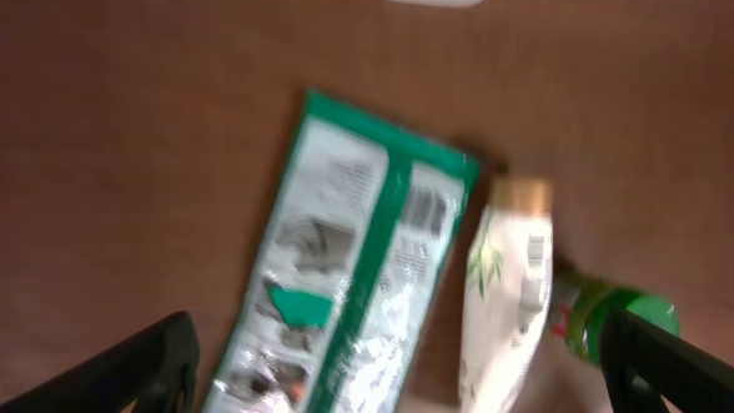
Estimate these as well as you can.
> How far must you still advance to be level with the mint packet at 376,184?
19.0cm
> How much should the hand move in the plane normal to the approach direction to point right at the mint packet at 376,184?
left 1.7cm; down 5.2cm
